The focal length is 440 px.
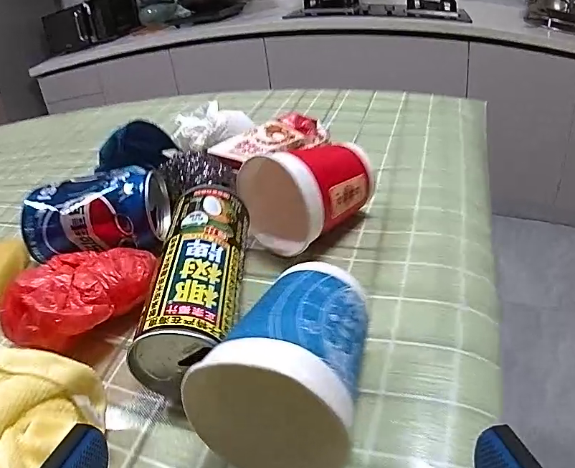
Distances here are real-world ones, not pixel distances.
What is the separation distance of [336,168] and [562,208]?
5.799 ft

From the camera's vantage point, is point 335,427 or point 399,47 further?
point 399,47

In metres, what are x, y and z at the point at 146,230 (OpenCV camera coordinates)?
(-0.098, -0.004, 0.298)

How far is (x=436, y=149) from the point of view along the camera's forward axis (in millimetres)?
410

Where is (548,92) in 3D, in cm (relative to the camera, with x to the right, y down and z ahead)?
(96.2, -56.8, 138.6)

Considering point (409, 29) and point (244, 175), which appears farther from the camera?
point (409, 29)

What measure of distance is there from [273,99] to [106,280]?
40.3 cm

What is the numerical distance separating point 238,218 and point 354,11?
1621mm

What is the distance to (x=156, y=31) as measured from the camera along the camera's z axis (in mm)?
1884

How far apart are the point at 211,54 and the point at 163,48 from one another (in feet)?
0.779

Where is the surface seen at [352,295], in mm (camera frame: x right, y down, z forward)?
(29, 28, 197)

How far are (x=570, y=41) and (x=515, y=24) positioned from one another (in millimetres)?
240

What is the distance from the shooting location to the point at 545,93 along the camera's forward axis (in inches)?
54.76

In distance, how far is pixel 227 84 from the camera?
177.9 cm

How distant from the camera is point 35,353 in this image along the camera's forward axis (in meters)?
0.181

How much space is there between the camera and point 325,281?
19.5 centimetres

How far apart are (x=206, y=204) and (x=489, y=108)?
1.559 meters

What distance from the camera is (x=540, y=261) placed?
152.3cm

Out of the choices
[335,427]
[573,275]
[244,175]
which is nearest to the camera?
[335,427]

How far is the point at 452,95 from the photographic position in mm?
1534

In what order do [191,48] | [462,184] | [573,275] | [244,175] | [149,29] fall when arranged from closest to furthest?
[244,175], [462,184], [573,275], [191,48], [149,29]

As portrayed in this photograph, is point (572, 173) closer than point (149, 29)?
Yes

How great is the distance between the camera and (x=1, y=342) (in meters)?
0.260
